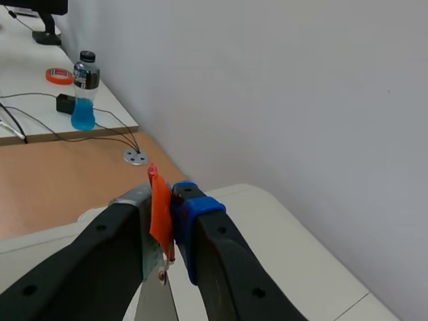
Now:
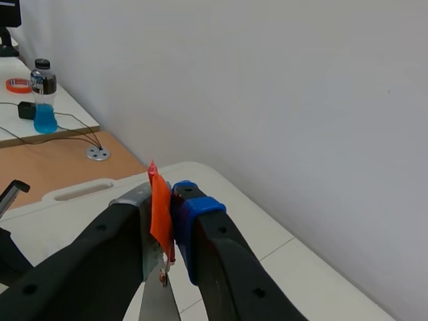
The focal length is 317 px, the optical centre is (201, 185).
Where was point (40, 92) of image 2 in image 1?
[82, 86]
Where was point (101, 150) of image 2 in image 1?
[138, 153]
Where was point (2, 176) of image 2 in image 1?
[34, 173]
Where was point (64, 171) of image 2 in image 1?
[98, 174]
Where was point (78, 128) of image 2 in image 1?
[116, 127]
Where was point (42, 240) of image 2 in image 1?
hidden
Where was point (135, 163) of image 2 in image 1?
[174, 171]
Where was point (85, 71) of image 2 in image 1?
[129, 67]
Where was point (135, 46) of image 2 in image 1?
[190, 45]
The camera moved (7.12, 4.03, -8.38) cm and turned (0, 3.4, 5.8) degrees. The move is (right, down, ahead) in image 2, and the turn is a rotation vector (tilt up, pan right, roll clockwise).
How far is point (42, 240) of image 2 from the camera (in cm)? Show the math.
In image 1: hidden, so can't triangulate
Estimated depth ≈ 44.3 cm
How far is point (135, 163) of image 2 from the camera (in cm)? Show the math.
In image 1: (174, 171)
Lens distortion: small
Corrected for the turn = (174, 171) rotated by (0, -3.4, -5.8) degrees = (154, 175)
Disparity in x = 154 − 135 = 19 px
Pixels from centre = 154 − 201 = -47 px
Depth = (focal length × move right − pixels from centre × move ahead) ÷ disparity = (317 × 7.12 − (-47) × (-8.38)) ÷ 19 = (2257.04 − 393.86) ÷ 19 = 1863.18 ÷ 19 = 98.1 cm
